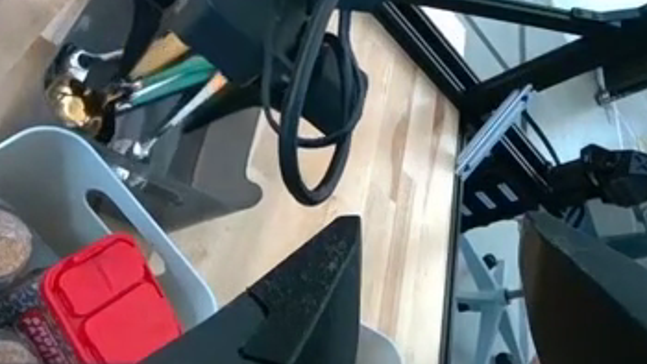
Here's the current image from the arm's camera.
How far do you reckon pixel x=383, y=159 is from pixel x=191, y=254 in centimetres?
27.1

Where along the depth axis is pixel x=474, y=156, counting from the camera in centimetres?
76.0

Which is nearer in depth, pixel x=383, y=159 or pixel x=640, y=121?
pixel x=383, y=159

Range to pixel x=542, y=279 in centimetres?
9.1

